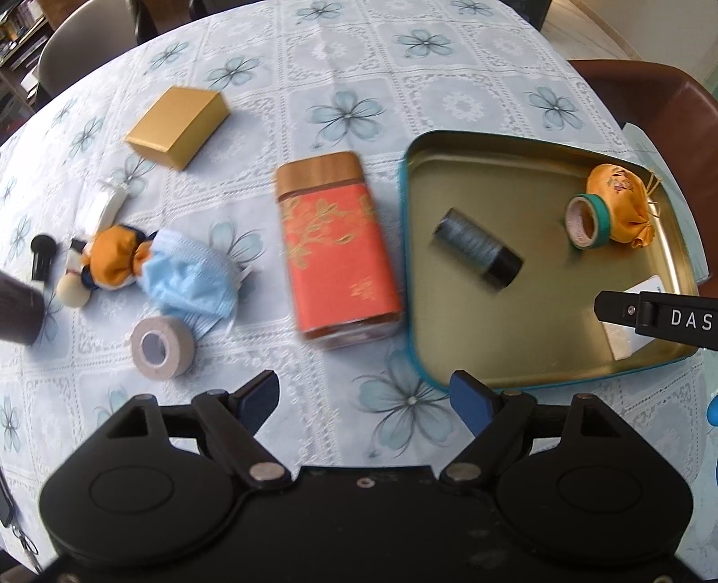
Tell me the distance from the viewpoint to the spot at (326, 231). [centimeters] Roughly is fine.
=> 20 centimeters.
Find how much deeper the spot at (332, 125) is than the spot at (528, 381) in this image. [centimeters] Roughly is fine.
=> 7 centimeters.
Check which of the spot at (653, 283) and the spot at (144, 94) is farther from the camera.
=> The spot at (144, 94).
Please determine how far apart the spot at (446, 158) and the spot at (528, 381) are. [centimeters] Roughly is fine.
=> 20 centimeters.
